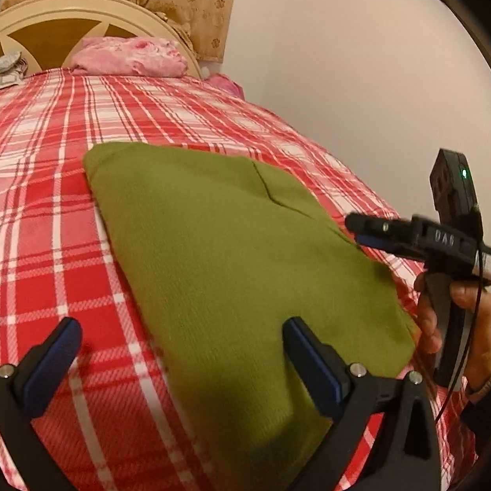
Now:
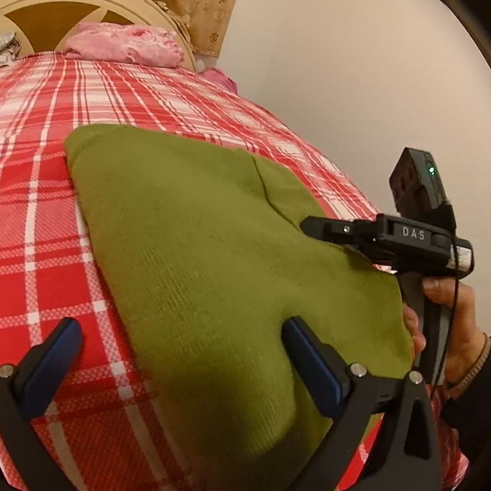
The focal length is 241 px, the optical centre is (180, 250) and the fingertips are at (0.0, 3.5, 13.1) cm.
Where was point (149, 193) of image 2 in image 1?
[158, 203]
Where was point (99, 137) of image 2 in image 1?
[114, 154]
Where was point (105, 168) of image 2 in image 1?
[121, 183]
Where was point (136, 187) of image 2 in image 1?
[147, 199]
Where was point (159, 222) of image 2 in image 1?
[171, 227]
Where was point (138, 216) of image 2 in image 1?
[150, 222]
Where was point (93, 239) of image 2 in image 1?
[113, 243]
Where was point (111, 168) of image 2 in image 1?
[125, 183]
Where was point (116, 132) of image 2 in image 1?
[129, 149]
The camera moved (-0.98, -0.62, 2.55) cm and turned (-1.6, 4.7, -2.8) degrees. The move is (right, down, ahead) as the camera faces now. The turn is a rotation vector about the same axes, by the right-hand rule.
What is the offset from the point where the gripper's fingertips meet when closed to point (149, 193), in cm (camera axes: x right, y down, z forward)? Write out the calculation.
Same point in image 1: (158, 203)
Lens distortion: small
Without the rotation = (158, 203) rotated by (1.6, -4.7, 2.8) degrees = (140, 194)
Parallax in x = 140 - 149 = -9 px, too small to triangulate
Estimated depth ≈ 12.4 cm
Right of the camera ≈ -1.6 cm
Down from the camera ≈ -3.1 cm
Offset = (right, down, depth) - fingertips = (-1.6, -3.1, 12.4) - (0.0, 3.5, 13.1) = (-1.6, -6.6, -0.7) cm
Between the fingers? no
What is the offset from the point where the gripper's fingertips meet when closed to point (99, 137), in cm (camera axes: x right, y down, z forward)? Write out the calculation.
Same point in image 1: (114, 154)
Lens distortion: too large to triangulate
Estimated depth ≈ 16.3 cm
Right of the camera ≈ -6.2 cm
Down from the camera ≈ -8.8 cm
Offset = (right, down, depth) - fingertips = (-6.2, -8.8, 16.3) - (0.0, 3.5, 13.1) = (-6.2, -12.3, 3.2) cm
Between the fingers? no
